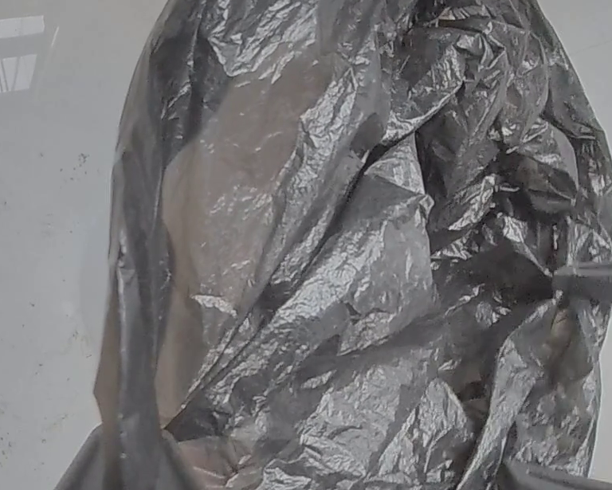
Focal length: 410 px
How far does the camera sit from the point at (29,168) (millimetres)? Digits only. 259
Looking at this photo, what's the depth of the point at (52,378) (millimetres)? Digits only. 267
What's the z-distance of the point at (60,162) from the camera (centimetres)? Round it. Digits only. 28
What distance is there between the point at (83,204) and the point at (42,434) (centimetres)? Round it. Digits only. 19
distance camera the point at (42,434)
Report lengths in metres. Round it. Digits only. 0.26
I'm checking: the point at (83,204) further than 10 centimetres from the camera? Yes
